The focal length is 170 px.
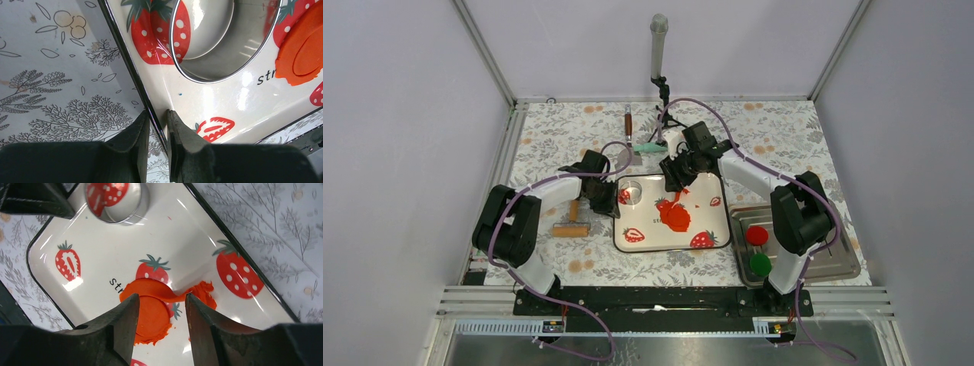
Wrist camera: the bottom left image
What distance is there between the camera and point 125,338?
0.311ft

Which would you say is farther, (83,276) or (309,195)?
(83,276)

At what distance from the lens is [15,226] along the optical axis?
27.1cm

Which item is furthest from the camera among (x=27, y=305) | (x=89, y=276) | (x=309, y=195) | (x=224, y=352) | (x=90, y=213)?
(x=27, y=305)

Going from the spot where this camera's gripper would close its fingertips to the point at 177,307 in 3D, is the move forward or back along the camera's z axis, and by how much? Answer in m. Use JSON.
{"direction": "forward", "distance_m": 0.078}

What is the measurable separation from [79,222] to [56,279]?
10.2 centimetres

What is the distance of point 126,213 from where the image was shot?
0.22 m

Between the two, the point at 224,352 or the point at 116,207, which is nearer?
the point at 224,352

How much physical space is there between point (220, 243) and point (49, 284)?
0.903 feet

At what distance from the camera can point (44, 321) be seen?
0.977ft

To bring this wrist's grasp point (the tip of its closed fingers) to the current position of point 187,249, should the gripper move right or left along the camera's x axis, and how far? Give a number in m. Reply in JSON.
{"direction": "right", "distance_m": 0.032}

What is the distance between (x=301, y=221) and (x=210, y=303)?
0.13 metres

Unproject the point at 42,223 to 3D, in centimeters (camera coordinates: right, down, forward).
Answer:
(-19.1, -8.3, 25.7)

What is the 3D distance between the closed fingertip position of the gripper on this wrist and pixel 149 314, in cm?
9.5

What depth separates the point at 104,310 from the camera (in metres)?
0.26

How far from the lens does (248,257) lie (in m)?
0.20

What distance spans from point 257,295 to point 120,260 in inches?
7.33

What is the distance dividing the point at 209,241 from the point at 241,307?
93 millimetres

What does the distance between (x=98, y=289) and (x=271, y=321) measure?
242 millimetres

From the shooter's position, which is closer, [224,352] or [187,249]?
[224,352]

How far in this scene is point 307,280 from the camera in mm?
186

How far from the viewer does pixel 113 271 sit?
0.788 feet

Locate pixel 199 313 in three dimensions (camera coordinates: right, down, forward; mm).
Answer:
(21, 21, 95)

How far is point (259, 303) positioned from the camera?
7.98 inches

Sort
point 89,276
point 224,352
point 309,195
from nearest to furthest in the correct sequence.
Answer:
1. point 224,352
2. point 309,195
3. point 89,276

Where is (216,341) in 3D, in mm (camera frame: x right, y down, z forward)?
(20, 25, 61)

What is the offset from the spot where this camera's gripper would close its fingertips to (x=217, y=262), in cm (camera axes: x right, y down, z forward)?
(6.9, -3.6, 5.5)
